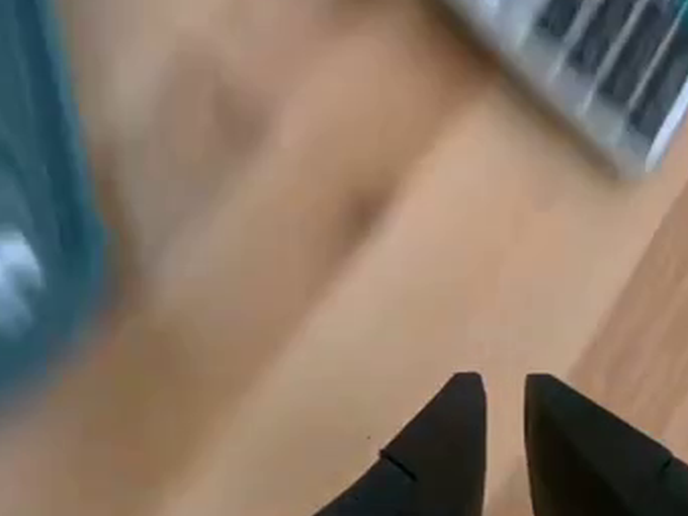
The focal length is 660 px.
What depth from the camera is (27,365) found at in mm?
189

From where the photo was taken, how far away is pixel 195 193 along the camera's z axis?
207 millimetres

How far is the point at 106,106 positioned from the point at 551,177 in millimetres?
150

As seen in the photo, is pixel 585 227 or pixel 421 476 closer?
pixel 421 476

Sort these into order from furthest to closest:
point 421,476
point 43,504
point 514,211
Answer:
point 514,211 → point 43,504 → point 421,476

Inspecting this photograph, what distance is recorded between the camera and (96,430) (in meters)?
0.192

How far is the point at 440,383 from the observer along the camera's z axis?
0.711 feet

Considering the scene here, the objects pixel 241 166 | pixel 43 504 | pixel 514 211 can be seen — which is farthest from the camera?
pixel 514 211

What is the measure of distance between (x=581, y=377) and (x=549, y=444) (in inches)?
6.39

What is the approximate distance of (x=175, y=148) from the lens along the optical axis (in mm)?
208

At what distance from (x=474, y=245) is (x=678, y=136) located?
0.347ft

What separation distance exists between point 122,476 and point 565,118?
19.2cm

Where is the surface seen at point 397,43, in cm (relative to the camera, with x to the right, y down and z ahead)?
(1.9, -7.4, 23.0)

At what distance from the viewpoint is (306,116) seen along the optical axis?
21.9cm

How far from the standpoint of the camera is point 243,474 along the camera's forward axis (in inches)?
7.83

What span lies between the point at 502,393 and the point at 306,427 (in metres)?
0.069

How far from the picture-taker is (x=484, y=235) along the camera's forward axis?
22.8 centimetres

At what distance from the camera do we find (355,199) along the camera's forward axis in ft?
0.718

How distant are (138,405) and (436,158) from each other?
123 millimetres

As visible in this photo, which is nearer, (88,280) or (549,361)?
(88,280)

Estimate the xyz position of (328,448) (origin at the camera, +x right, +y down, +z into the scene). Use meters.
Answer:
(-0.004, 0.060, 0.206)

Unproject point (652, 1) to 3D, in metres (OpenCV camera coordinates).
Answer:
(0.117, -0.098, 0.237)

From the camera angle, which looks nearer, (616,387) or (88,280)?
(88,280)
